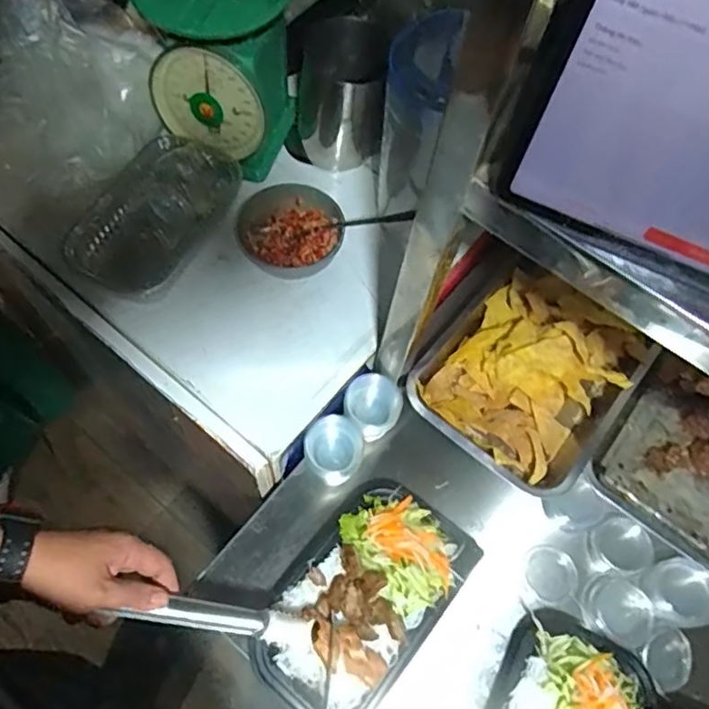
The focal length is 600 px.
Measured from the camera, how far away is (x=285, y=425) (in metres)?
0.61

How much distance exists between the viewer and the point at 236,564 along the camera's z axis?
1.984 ft

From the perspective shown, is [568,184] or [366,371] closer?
[568,184]

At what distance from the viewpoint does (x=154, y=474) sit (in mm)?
1496

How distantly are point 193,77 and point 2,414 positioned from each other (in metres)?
0.57

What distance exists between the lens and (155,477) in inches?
58.91

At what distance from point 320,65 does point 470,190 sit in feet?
1.53

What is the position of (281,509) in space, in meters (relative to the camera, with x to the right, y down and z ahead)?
(-0.077, 0.163, 0.628)

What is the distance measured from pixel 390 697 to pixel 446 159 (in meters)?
1.12

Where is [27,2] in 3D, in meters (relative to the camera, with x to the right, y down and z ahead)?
(-0.374, -0.403, 0.686)

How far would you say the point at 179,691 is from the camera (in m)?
1.24

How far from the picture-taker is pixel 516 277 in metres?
0.76

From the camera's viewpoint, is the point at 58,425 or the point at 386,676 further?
the point at 58,425

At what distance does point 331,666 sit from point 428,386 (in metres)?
0.31

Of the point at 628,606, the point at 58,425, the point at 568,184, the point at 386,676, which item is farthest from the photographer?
the point at 58,425

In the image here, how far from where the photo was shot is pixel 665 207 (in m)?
0.33

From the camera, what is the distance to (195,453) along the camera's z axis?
4.935 ft

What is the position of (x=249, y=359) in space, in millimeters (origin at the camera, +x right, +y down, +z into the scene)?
(-113, 5, 647)

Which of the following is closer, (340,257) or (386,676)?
(386,676)

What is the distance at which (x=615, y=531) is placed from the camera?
63.7 cm

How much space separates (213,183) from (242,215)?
3.70 inches

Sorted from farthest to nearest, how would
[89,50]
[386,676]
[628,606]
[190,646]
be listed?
[190,646], [89,50], [628,606], [386,676]

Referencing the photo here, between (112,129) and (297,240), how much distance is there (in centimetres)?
27.5
